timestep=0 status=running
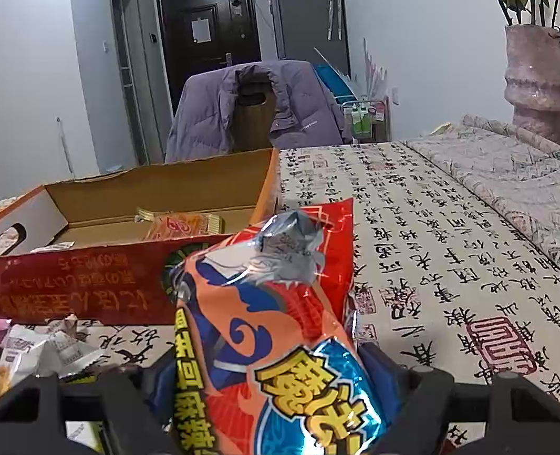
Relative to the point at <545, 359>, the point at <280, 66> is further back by 100.3 cm.
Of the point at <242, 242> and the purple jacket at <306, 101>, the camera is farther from the purple jacket at <306, 101>.
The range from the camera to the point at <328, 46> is 285.6 cm.
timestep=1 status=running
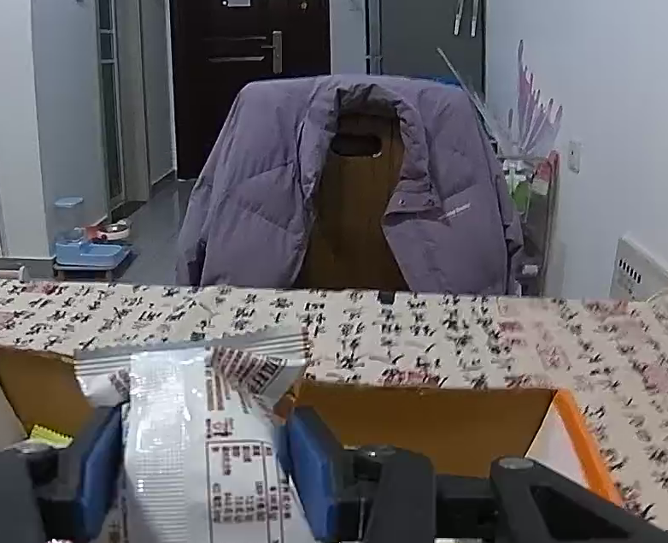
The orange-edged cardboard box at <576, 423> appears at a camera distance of 27.7 cm.
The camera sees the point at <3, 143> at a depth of 247.7 cm.
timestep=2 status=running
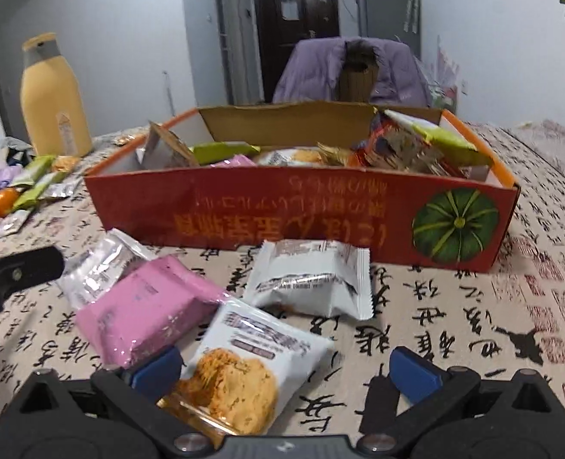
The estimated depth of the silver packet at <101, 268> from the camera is 21.2 cm.
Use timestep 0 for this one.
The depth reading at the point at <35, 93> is 243.9 cm.
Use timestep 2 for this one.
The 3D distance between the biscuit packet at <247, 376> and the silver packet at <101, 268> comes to 15.0 cm.
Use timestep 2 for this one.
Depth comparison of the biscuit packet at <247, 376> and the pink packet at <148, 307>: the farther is the pink packet.
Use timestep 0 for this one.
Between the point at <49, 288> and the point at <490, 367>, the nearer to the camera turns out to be the point at <490, 367>.
